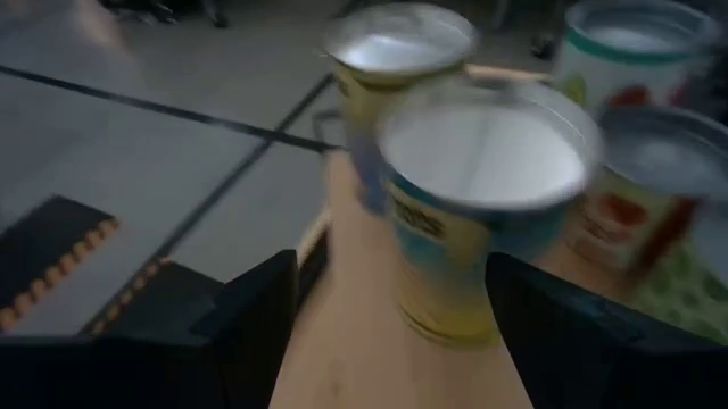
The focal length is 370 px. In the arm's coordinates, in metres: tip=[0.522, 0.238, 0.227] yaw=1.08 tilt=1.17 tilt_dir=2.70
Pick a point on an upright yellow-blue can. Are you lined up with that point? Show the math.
Upright yellow-blue can: at (478, 216)
Spot straight below the gripper: (407, 379)
Error right in the picture ≈ 0.023 m
Error up in the picture ≈ 0.009 m
Picture right, in the arm's axes = (cos(yaw), sin(yaw)) = (cos(1.08), sin(1.08)) = (0.471, 0.882)
Picture up, in the arm's axes = (-sin(yaw), cos(yaw)) = (-0.882, 0.471)
Move = error right * picture right + error up * picture up = 0.023 * (0.471, 0.882) + 0.009 * (-0.882, 0.471) = (0.003, 0.025) m
Goal = tip + move = (0.522, 0.238) + (0.003, 0.025) = (0.525, 0.263) m
Distance to move = sqrt(0.003^2 + 0.025^2) = 0.025 m
Lined up (within 0.02 m)? 0.025 >= 0.02, so no
